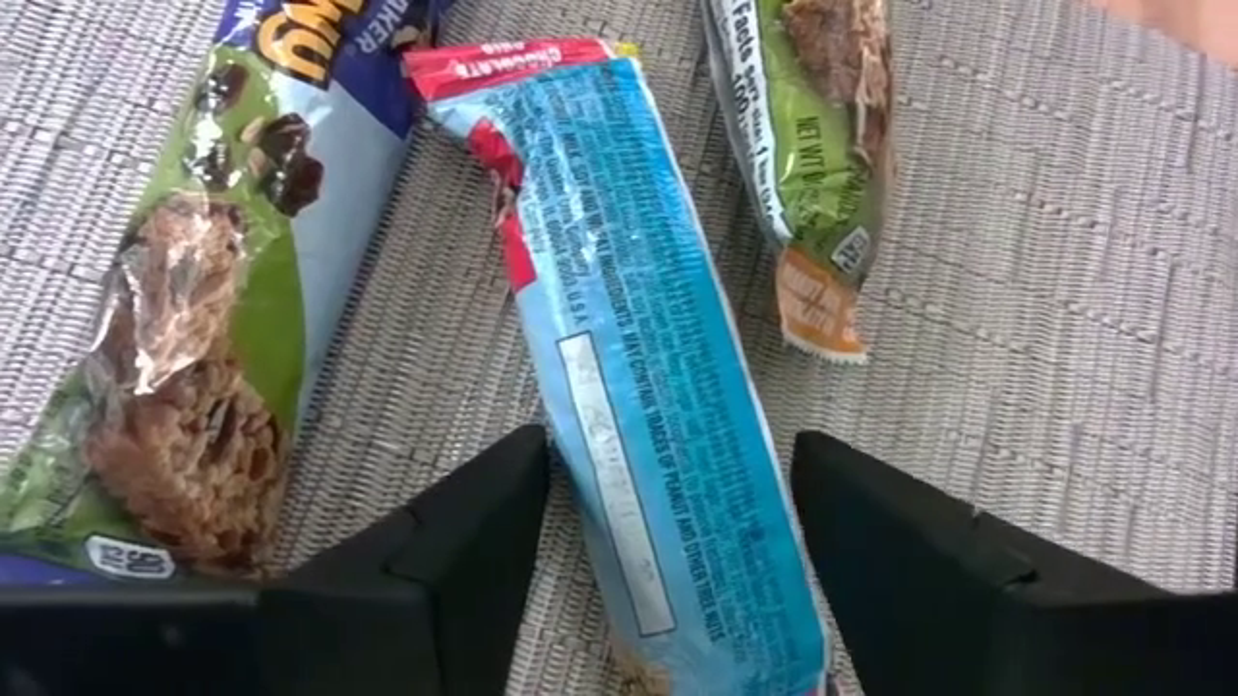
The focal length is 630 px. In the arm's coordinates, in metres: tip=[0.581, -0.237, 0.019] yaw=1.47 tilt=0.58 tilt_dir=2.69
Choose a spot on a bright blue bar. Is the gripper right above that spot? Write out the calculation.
Bright blue bar: pixel (639, 368)
Going straight down, the gripper lands at: (681, 462)
Offset right in the picture ≈ -0.012 m
Offset up in the picture ≈ 0.013 m
Picture right, in the arm's axes = (cos(yaw), sin(yaw)) = (cos(1.47), sin(1.47)) = (0.101, 0.995)
Picture up, in the arm's axes = (-sin(yaw), cos(yaw)) = (-0.995, 0.101)
Move = offset right × picture right + offset up × picture up = -0.012 × (0.101, 0.995) + 0.013 × (-0.995, 0.101) = (-0.014, -0.011) m
New position = tip + move = (0.581, -0.237) + (-0.014, -0.011) = (0.567, -0.248) m
Distance to move = √((-0.014)² + (-0.011)²) = 0.018 m
Lined up (within 0.02 m)? 0.018 < 0.02, so yes
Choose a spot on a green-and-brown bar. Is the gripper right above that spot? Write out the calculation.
Green-and-brown bar: pixel (186, 368)
Going straight down, the gripper lands at: (681, 462)
Offset right in the picture ≈ -0.076 m
Offset up in the picture ≈ 0.012 m
Picture right, in the arm's axes = (cos(yaw), sin(yaw)) = (cos(1.47), sin(1.47)) = (0.101, 0.995)
Picture up, in the arm's axes = (-sin(yaw), cos(yaw)) = (-0.995, 0.101)
Move = offset right × picture right + offset up × picture up = -0.076 × (0.101, 0.995) + 0.012 × (-0.995, 0.101) = (-0.020, -0.074) m
New position = tip + move = (0.581, -0.237) + (-0.020, -0.074) = (0.561, -0.311) m
Distance to move = √((-0.020)² + (-0.074)²) = 0.077 m
Lined up (within 0.02 m)? 0.077 ≥ 0.02, so no
